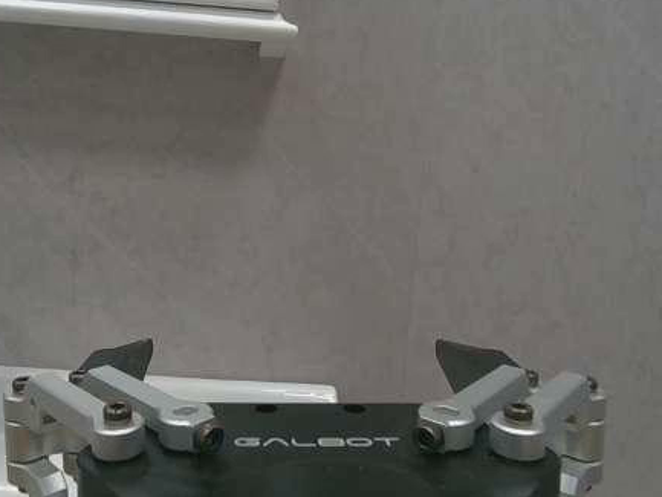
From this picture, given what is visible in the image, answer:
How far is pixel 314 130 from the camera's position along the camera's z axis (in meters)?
0.654

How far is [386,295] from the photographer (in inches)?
27.51

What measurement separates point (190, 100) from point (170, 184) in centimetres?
9.4

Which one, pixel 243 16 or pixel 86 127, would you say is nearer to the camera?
pixel 243 16

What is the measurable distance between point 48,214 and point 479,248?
486 millimetres

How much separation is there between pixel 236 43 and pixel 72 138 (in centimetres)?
20.5

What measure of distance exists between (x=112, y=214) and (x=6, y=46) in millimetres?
211

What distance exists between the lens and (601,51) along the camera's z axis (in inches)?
27.07

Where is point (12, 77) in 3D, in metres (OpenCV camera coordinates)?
(-0.339, -0.183, 0.594)

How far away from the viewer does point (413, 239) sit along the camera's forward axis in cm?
69.2

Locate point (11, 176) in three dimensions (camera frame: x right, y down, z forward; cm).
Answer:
(-34.7, -7.8, 61.1)

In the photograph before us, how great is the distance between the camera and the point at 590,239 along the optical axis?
28.49 inches

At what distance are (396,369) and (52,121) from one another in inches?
18.82

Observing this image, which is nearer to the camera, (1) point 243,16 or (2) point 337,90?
(1) point 243,16

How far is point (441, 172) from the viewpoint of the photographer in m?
0.683

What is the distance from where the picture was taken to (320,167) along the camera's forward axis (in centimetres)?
66.2

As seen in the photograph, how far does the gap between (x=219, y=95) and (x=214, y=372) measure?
31.3cm

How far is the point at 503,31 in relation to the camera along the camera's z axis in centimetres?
66.7

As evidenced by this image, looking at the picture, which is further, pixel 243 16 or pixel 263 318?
pixel 263 318

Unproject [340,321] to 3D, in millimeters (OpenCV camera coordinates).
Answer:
(9, 83, 696)

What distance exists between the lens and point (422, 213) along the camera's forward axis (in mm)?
688
